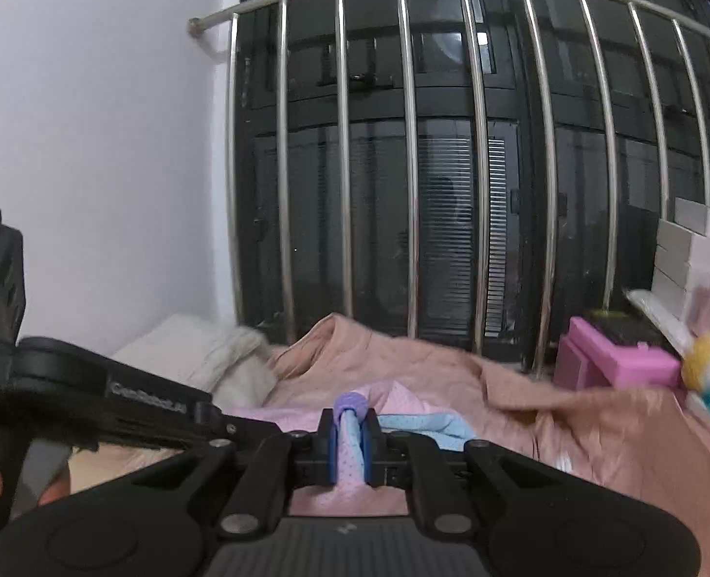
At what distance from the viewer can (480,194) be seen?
62.3cm

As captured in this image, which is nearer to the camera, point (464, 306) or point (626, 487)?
point (626, 487)

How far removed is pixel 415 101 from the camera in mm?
625

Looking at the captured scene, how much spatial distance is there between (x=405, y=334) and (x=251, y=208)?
45.8cm

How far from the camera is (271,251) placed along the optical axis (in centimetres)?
82.1

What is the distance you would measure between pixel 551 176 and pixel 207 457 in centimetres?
67.9

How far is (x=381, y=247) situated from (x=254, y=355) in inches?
13.04

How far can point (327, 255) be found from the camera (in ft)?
2.49

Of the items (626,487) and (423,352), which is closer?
(626,487)

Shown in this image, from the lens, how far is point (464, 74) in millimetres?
623

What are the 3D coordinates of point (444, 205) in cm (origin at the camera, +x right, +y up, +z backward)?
(17.3, 16.5, -68.3)

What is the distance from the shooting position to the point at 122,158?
1.917ft

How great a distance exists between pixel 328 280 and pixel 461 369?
12.94 inches

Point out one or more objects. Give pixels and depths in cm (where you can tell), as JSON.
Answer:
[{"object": "barred window", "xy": [446, 198]}, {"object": "white wall", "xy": [106, 150], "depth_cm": 54.0}, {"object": "folded cream throw", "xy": [203, 354], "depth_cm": 47.4}, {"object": "bright pink box", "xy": [612, 359], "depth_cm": 39.5}]

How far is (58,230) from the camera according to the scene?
0.46 meters

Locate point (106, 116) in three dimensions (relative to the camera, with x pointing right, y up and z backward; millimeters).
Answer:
(-473, 351, -522)

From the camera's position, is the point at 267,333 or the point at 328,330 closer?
the point at 328,330

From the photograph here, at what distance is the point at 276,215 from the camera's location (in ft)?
2.62
